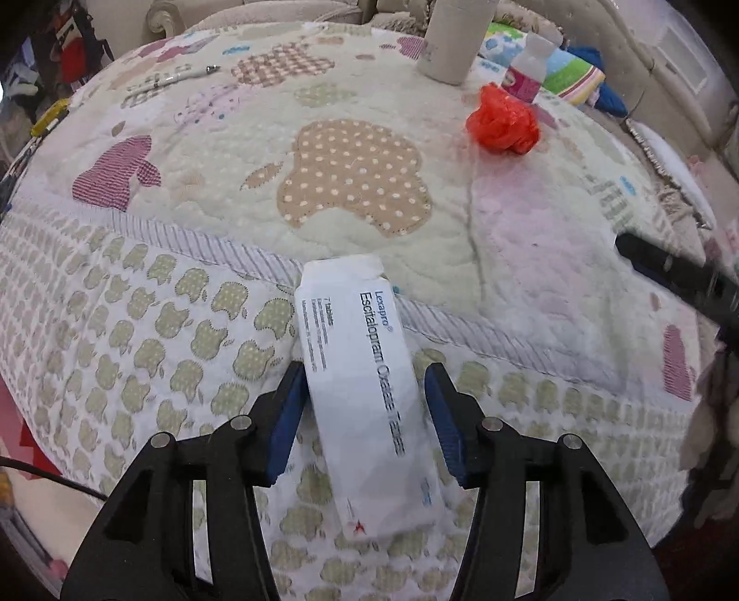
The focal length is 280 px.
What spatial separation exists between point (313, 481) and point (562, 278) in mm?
199

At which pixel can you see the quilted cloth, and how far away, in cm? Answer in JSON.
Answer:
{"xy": [231, 185], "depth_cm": 15.9}

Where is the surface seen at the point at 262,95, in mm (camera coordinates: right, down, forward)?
(-97, -193, 202)

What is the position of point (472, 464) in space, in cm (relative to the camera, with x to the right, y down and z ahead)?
(2.9, 4.4, 6.4)

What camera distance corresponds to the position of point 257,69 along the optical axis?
0.225 m

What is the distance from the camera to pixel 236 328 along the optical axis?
129 mm

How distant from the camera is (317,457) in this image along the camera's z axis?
0.112 metres

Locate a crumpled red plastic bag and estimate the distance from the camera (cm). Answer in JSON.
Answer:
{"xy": [504, 123], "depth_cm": 15.5}

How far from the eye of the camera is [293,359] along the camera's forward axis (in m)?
0.127

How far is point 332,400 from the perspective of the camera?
10.2 cm

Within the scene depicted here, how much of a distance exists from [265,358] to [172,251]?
0.089 m

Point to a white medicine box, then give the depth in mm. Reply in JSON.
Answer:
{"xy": [370, 398], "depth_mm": 104}

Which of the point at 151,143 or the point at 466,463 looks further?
the point at 151,143

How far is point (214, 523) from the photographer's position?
41 mm

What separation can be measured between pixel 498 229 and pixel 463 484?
0.160m

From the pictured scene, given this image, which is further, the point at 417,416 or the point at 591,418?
the point at 591,418

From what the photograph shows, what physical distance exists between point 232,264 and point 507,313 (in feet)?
0.513

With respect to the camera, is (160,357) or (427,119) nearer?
(160,357)

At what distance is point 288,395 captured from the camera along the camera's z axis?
9.5cm

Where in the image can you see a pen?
[173,79]

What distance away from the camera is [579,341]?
150mm
